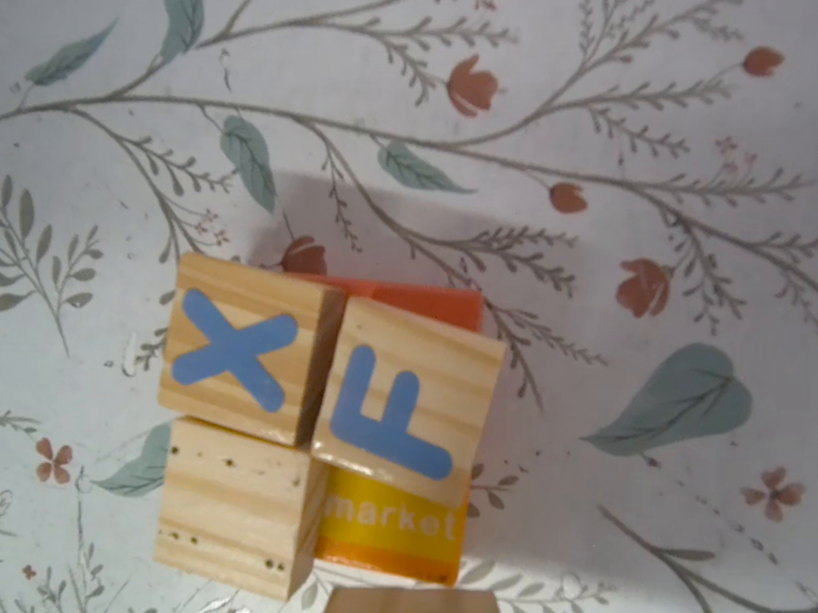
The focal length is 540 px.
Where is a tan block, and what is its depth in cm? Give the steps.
Pixel: (250, 295)
Edges: (169, 332), (327, 369)
Size in pixels = √((327 - 169)² + (369 - 332)²) = 162 px
Actual size ≈ 3.2 cm
Depth = focal length · actual size / size in pixels = 540 · 3.2 / 162 = 10.7 cm
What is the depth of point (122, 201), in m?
0.137
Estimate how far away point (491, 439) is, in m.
0.125
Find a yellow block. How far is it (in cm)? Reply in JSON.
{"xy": [394, 532], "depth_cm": 11.6}
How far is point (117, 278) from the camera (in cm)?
13.9
